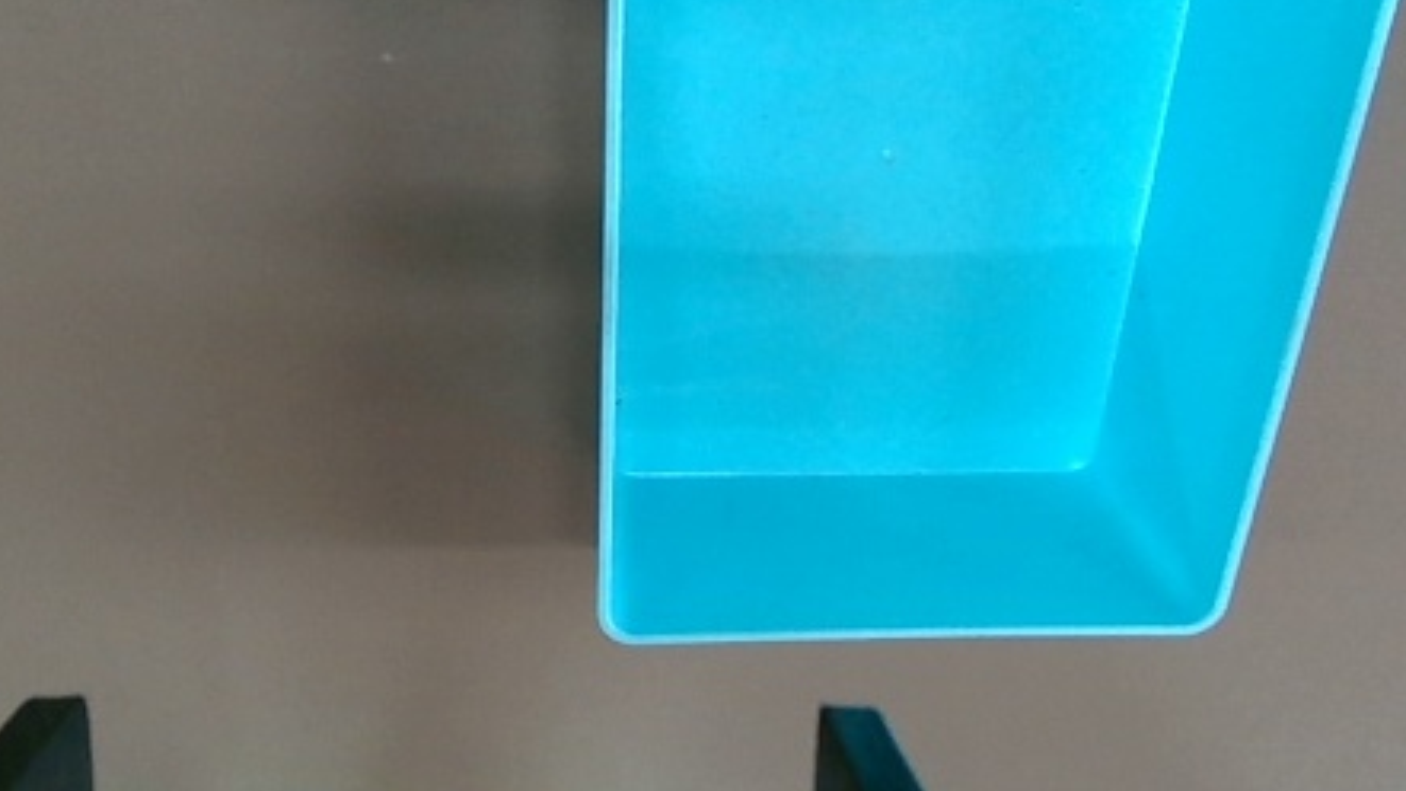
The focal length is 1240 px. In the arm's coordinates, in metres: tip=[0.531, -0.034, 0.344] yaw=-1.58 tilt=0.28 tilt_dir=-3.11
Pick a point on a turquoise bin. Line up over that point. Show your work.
Turquoise bin: pixel (1002, 14)
Spot straight below the gripper: (499, 102)
Offset right in the picture ≈ 0.195 m
Offset up in the picture ≈ 0.033 m
Picture right, in the arm's axes = (cos(yaw), sin(yaw)) = (cos(-1.58), sin(-1.58)) = (-0.009, -1.000)
Picture up, in the arm's axes = (-sin(yaw), cos(yaw)) = (1.000, -0.009)
Move = offset right · picture right + offset up · picture up = 0.195 · (-0.009, -1.000) + 0.033 · (1.000, -0.009) = (0.031, -0.195) m
Target = tip + move = (0.531, -0.034) + (0.031, -0.195) = (0.562, -0.229) m
Length of the move = √(0.031² + (-0.195)²) = 0.197 m
Lined up to begin with (within 0.02 m)? 0.197 ≥ 0.02, so no
